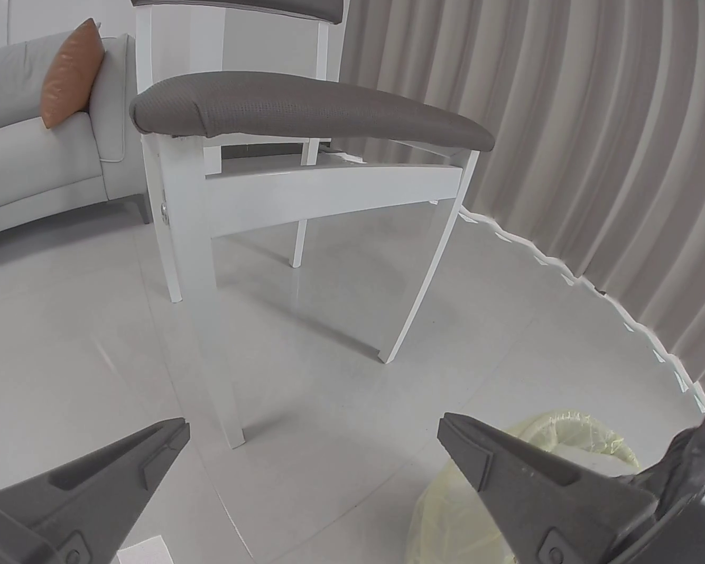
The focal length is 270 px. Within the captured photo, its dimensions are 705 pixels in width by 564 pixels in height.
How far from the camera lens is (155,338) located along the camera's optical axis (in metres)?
0.461

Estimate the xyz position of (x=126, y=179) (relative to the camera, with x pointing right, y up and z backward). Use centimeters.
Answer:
(-68.6, 32.9, -63.9)

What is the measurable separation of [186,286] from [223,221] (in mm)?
54

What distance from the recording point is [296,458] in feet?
1.210

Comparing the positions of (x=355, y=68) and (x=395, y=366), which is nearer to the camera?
(x=395, y=366)

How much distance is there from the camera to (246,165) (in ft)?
4.949

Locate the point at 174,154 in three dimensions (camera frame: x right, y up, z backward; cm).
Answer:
(-9.4, 7.1, -12.0)

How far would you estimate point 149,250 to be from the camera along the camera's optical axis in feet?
2.211

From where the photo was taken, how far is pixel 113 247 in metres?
0.647

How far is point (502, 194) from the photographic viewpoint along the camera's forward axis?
133.1 cm

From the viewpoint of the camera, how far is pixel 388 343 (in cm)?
53.5

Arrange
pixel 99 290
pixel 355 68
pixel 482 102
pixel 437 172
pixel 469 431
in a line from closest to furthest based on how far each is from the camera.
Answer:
pixel 469 431, pixel 437 172, pixel 99 290, pixel 482 102, pixel 355 68

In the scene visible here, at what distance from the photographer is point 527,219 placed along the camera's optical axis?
4.121ft

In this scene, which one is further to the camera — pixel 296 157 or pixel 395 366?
pixel 296 157

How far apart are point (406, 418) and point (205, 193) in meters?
0.479

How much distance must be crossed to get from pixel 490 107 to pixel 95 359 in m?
1.823

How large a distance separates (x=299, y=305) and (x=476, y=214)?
119.7cm

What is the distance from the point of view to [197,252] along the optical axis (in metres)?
0.162

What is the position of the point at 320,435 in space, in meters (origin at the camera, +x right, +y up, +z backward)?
(-0.046, -0.250, -0.408)

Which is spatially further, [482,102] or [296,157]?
[296,157]

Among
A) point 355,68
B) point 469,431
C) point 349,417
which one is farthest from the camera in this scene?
point 355,68

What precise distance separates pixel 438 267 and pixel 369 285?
30.0cm

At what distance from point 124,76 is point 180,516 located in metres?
1.014
